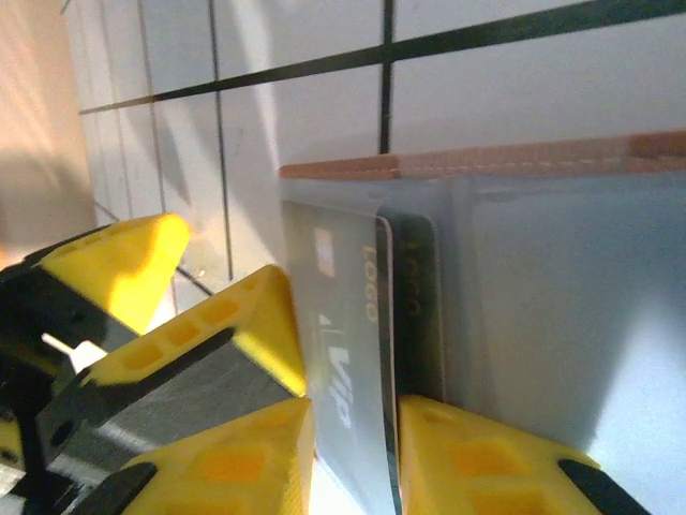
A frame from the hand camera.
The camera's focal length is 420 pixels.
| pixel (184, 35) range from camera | 18.8 cm |
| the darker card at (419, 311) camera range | 8.8 cm |
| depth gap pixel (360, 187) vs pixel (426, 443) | 3.3 cm |
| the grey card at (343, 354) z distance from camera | 10.4 cm |
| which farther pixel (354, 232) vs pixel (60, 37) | pixel (60, 37) |
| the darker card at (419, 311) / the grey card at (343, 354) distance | 2.6 cm |
